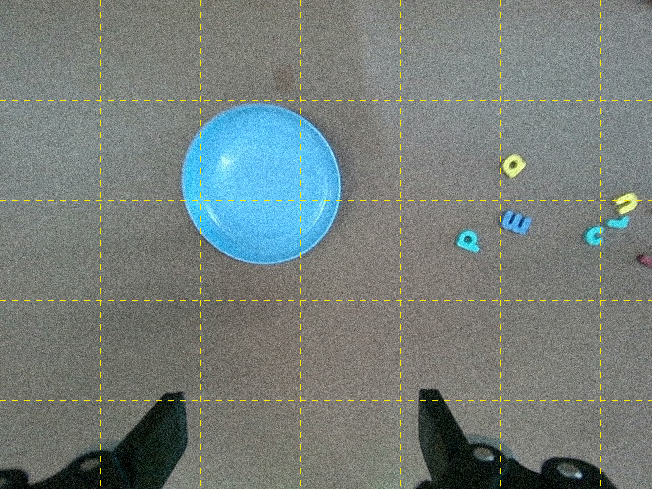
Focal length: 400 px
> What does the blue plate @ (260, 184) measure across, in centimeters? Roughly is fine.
That'd be about 20cm.
